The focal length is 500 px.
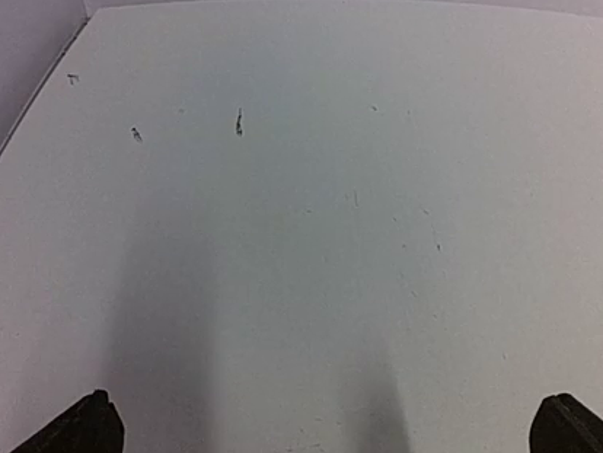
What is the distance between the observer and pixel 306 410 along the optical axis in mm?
175

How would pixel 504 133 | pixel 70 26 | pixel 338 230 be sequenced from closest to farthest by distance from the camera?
pixel 338 230, pixel 504 133, pixel 70 26

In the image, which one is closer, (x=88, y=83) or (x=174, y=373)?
(x=174, y=373)

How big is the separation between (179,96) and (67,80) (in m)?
0.098

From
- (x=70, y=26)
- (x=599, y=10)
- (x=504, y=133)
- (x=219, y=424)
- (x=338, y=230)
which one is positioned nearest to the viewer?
(x=219, y=424)

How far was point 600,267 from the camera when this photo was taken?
21.1cm

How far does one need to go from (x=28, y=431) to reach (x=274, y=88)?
0.797ft

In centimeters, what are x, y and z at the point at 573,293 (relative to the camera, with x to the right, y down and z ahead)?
(12.3, 3.3, 20.2)

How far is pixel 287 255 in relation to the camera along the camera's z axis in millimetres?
223

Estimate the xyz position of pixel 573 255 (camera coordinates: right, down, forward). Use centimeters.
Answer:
(13.1, 1.7, 21.6)

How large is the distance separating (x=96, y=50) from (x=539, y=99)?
33.6 cm

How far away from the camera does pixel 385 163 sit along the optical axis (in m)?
0.262

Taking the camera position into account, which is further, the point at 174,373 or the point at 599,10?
the point at 599,10

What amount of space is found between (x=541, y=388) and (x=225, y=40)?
317mm

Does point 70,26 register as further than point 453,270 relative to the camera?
Yes

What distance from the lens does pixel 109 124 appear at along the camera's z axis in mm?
290

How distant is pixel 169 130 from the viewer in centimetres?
28.4

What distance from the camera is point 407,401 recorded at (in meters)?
0.176

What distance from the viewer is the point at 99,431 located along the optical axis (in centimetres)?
9.3

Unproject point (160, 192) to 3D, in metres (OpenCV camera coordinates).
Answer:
(-0.073, -0.017, 0.250)

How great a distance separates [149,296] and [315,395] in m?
0.083

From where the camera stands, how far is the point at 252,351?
0.191m

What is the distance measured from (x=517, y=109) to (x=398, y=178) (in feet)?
0.366
